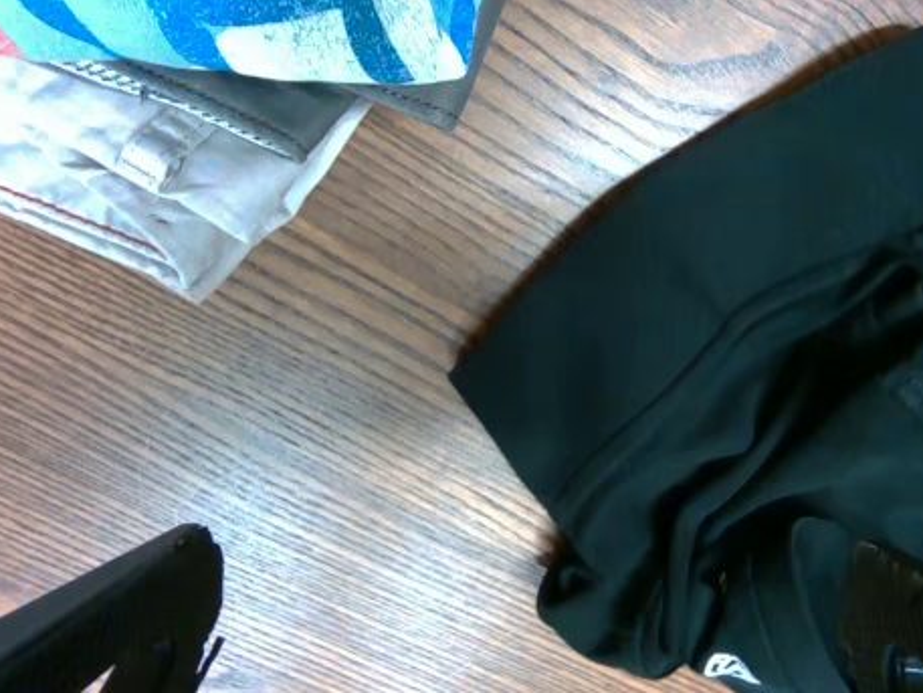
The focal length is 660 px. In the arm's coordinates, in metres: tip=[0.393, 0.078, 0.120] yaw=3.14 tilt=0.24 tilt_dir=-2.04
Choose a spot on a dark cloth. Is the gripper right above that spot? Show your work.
Dark cloth: at (808, 362)
Where the gripper would land: (492, 348)
Offset right in the image ≈ 0.102 m
Offset up in the image ≈ -0.005 m
Image right, in the arm's axes = (cos(yaw), sin(yaw)) = (cos(3.14), sin(3.14)) = (-1.000, 0.002)
Image up, in the arm's axes = (-sin(yaw), cos(yaw)) = (-0.002, -1.000)
Move = offset right × image right + offset up × image up = 0.102 × (-1.000, 0.002) + (-0.005) × (-0.002, -1.000) = (-0.102, 0.005) m
Goal = tip + move = (0.393, 0.078) + (-0.102, 0.005) = (0.291, 0.083) m
Length of the move = √((-0.102)² + 0.005²) = 0.102 m
Lined up (within 0.02 m)? 0.102 ≥ 0.02, so no
